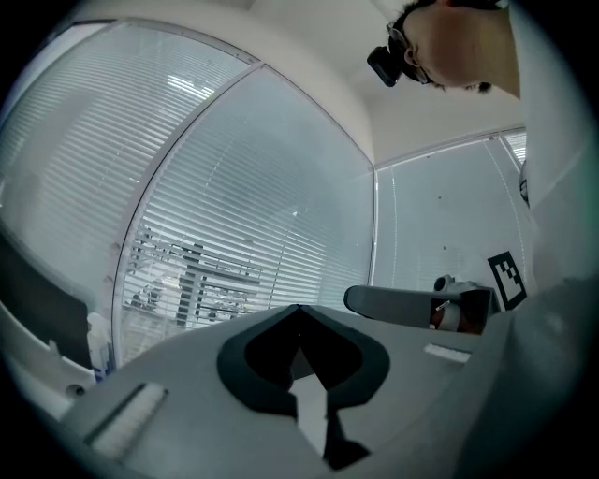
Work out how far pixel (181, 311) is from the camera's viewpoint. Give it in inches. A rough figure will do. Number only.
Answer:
12
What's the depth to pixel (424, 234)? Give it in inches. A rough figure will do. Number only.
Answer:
29
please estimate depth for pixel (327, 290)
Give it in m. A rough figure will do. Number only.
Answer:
0.66
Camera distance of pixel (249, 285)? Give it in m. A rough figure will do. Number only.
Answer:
0.44
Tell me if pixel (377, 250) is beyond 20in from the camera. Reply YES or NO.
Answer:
YES.
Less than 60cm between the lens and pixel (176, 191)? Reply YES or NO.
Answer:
YES.
